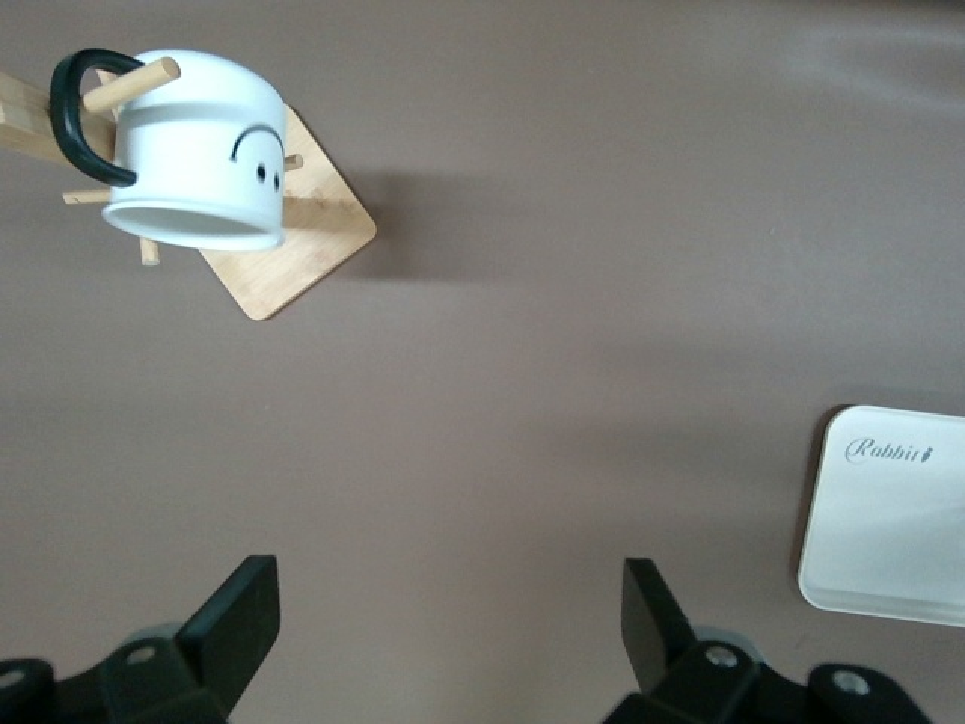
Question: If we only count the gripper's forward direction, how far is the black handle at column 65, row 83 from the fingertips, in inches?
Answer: approx. 4.3 inches

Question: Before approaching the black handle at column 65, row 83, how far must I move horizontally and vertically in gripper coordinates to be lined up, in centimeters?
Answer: left: 17.8 centimeters / up: 18.0 centimeters

